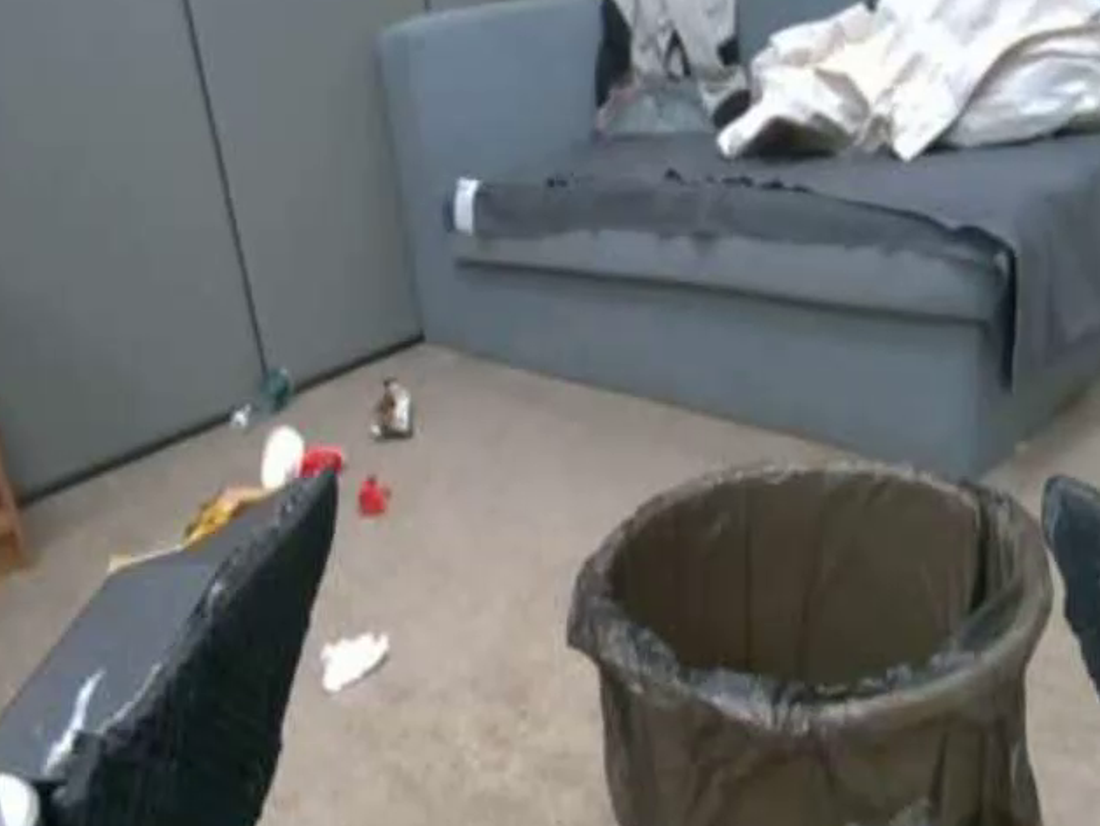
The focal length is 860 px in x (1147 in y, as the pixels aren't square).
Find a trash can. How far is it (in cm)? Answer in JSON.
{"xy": [812, 637], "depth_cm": 62.6}
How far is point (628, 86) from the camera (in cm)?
205.1
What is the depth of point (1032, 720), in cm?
78.3
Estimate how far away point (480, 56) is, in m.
1.89
